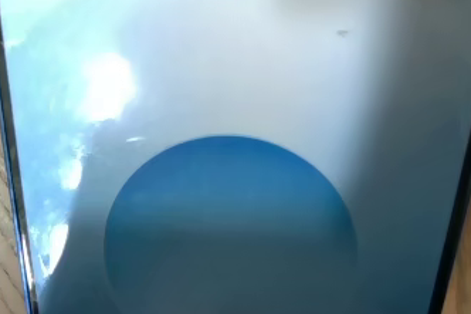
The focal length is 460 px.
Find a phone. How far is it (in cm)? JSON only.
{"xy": [250, 218], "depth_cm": 8.1}
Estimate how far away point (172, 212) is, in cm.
8.1
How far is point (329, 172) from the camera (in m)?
0.078
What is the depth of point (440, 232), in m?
0.081
